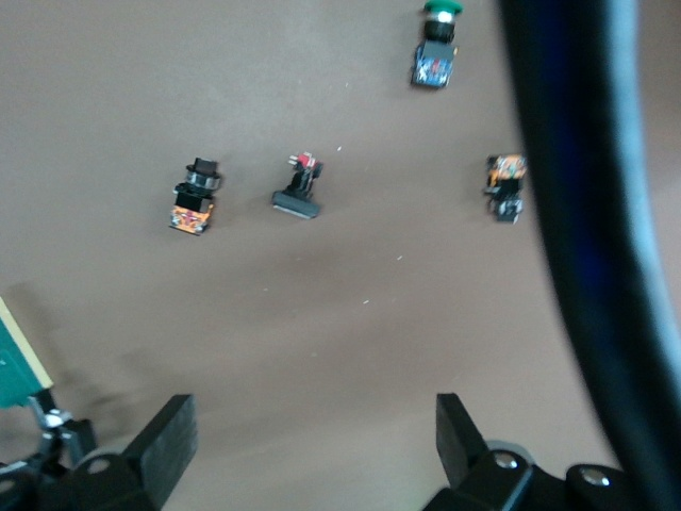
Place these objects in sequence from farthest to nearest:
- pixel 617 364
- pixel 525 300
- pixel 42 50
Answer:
1. pixel 525 300
2. pixel 42 50
3. pixel 617 364

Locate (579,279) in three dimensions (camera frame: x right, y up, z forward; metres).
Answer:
(0.113, -0.011, 0.195)

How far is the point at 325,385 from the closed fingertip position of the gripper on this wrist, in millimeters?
385

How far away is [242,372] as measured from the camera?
51.4cm

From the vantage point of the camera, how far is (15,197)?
0.425 m

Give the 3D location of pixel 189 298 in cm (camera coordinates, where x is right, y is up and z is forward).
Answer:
(-17.8, -4.8, 47.9)

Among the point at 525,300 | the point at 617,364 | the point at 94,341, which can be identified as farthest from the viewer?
the point at 525,300

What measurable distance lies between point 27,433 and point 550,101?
646mm

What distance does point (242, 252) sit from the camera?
471 millimetres

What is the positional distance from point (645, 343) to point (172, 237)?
42.9 cm

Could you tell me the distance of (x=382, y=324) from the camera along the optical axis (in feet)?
1.699

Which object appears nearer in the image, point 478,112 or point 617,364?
point 617,364

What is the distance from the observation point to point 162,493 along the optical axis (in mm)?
122

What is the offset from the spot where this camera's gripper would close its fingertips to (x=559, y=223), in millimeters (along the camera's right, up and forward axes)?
(118, 77, 39)

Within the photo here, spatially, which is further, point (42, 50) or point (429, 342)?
point (429, 342)

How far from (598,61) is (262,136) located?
0.322 metres

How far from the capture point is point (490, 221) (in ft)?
1.628

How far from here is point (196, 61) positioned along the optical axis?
1.349 ft

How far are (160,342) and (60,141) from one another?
0.242 meters

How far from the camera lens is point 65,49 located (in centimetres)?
39.5

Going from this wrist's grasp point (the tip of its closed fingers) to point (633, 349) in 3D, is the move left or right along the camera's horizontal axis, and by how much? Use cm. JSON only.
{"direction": "right", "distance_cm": 14.3}

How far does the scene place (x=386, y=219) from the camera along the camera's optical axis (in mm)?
481

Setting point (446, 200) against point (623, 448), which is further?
point (446, 200)

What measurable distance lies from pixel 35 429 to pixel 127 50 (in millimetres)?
458

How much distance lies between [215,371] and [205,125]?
0.291m

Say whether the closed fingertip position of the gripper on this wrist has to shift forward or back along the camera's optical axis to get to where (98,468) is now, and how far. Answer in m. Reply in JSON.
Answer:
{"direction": "back", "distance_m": 0.060}

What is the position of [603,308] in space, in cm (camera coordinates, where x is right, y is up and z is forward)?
(12.2, -2.4, 19.1)
